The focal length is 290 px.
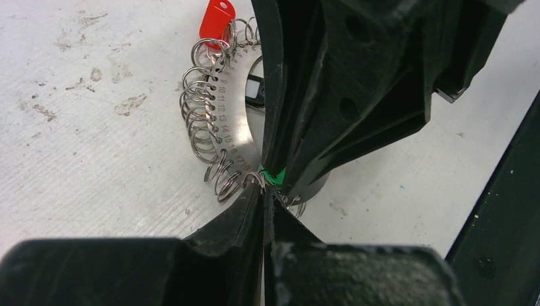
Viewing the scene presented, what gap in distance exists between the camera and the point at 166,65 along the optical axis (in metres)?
0.207

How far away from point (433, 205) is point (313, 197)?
3.59 inches

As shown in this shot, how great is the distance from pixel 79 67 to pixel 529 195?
0.350 meters

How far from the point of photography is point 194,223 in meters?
0.174

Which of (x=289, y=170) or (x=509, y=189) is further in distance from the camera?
(x=509, y=189)

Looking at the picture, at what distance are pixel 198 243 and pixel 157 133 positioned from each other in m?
0.133

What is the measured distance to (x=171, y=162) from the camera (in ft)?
0.603

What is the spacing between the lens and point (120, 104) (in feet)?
0.626

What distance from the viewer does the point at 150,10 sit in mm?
221

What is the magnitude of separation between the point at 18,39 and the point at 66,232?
0.448ft

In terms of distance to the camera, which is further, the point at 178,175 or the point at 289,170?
the point at 178,175

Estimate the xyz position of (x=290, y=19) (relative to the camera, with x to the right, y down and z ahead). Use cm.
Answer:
(0.7, -4.5, 9.8)

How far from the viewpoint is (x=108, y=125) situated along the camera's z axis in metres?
0.185

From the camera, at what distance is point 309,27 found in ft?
0.341

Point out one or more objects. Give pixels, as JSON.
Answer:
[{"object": "keyring", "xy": [212, 120]}]

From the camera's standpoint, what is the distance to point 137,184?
17.6 centimetres

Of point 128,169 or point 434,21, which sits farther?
point 128,169

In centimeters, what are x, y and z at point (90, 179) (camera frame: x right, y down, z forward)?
(-10.7, 1.6, 17.2)
